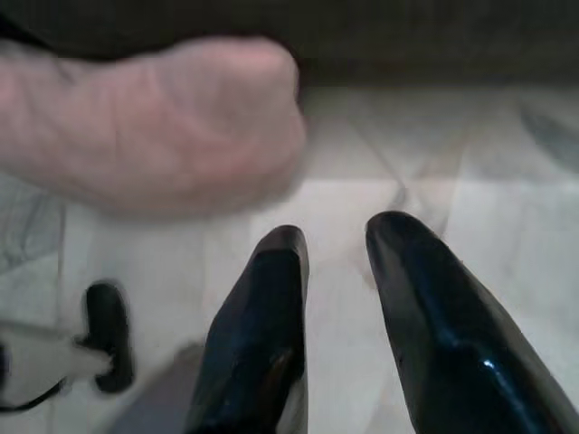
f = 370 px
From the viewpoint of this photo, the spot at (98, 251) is 65.9 cm away.
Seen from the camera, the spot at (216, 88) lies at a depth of 33.6 cm.
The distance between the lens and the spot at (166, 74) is 34.8 cm.
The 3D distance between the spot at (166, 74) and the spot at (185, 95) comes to 3.0 cm.
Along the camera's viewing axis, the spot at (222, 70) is 33.5 cm out.
